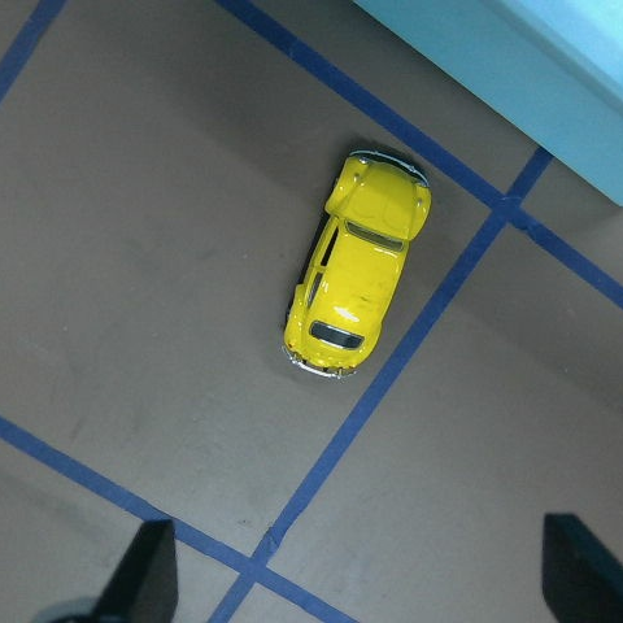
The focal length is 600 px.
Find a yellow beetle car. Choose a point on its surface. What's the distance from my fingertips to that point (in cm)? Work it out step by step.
Where the fingertips would meet: at (356, 532), depth ~ 16.0 cm
Yellow beetle car: at (378, 204), depth ~ 28.5 cm
Forward = object depth - fingertip depth = 28.5 - 16.0 = 12.5 cm
Right of the fingertips ~ 1.9 cm
Down from the fingertips ~ -10.9 cm
Distance = sqrt(forward**2 + right**2 + down**2) = sqrt(12.5**2 + 1.9**2 + (-10.9)**2) = 16.7 cm
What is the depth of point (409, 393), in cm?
32.7
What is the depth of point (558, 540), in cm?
13.5
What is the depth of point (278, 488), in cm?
32.6
